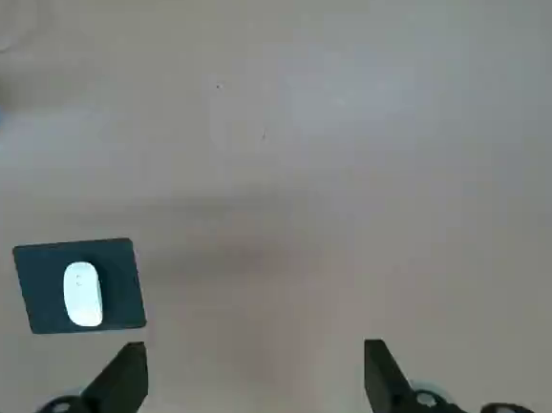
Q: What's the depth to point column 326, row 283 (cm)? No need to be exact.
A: Roughly 63 centimetres from the viewpoint.
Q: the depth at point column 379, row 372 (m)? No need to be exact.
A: It's roughly 0.12 metres from the lens.
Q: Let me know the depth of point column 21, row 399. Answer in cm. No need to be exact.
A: Somewhere near 67 centimetres.
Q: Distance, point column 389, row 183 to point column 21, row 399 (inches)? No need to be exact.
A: It's about 30 inches.
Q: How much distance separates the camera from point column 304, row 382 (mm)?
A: It's 656 millimetres away.
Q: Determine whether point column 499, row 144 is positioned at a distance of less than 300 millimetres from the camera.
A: nope
